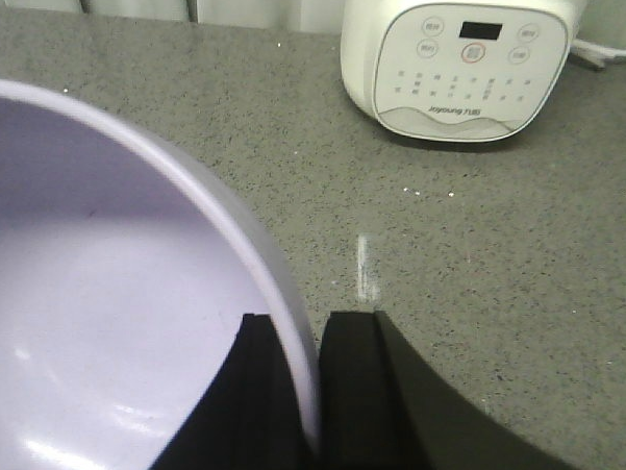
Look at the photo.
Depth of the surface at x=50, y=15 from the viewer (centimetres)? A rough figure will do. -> Around 62 cm.
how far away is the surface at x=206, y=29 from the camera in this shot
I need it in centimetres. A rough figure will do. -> Around 61 cm.
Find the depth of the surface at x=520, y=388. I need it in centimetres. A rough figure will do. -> Around 37 cm.
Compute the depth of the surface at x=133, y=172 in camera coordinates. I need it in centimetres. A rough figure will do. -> Around 13 cm.
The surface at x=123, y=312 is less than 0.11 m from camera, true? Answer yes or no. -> No.
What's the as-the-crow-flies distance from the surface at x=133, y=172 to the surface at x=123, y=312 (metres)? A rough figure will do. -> Around 0.05 m.
